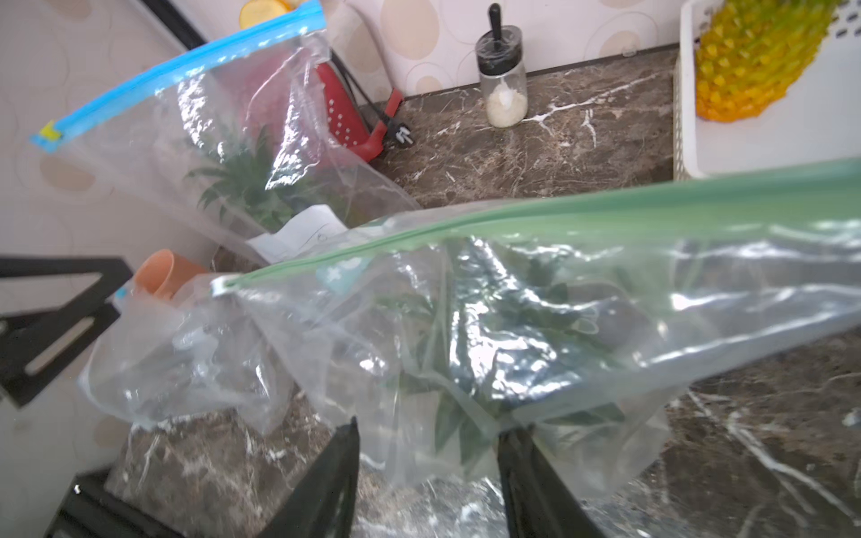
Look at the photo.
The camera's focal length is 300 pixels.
Q1. Would moving the pineapple seen at 760,41 rightward in the camera view bring it horizontally closer to the blue zip strip seen at 300,21?
A1. no

Q2. Setting something down next to the blue zip strip seen at 300,21 but not between the blue zip strip seen at 300,21 and the pineapple seen at 760,41, which side of the blue zip strip seen at 300,21 should it go, right or left?
A2. left

